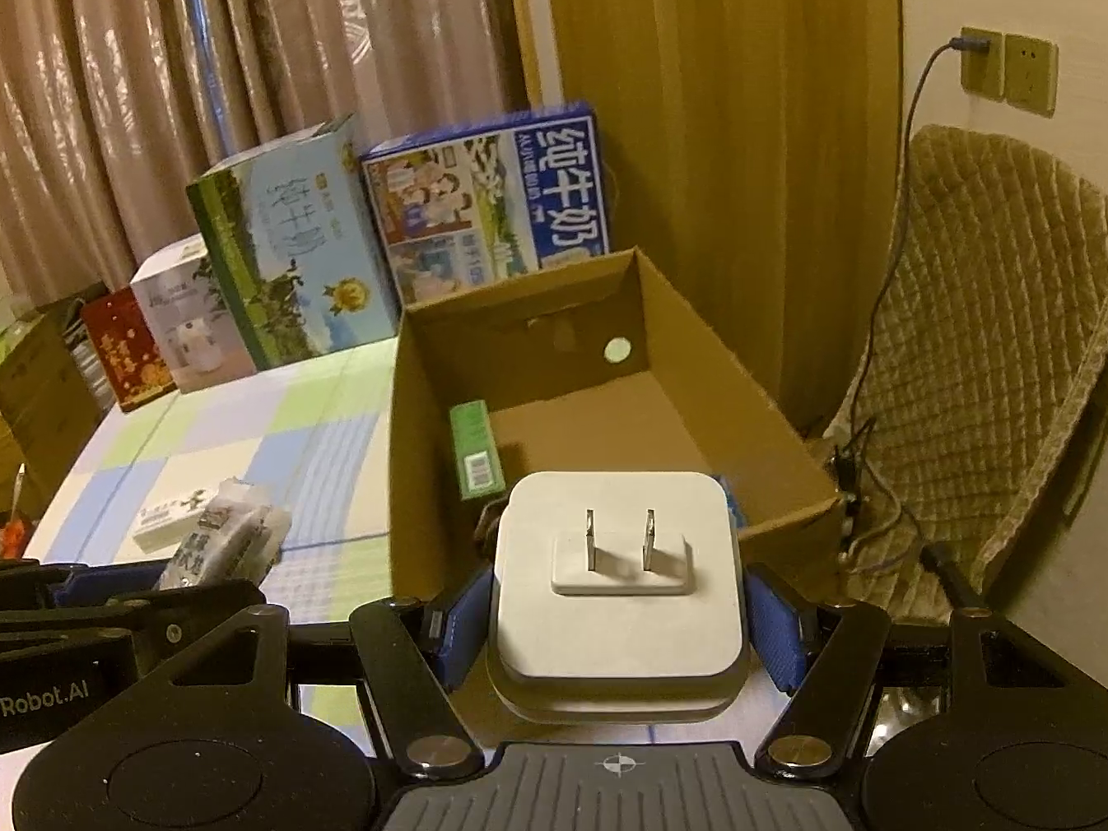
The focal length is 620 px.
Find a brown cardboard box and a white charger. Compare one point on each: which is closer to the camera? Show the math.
Brown cardboard box: at (521, 345), depth ≈ 54.6 cm
White charger: at (617, 594), depth ≈ 12.0 cm
Compare the depths: 12.0 < 54.6
Closer: white charger
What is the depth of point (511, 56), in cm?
132.4
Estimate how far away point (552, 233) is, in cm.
70.7
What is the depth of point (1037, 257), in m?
0.533
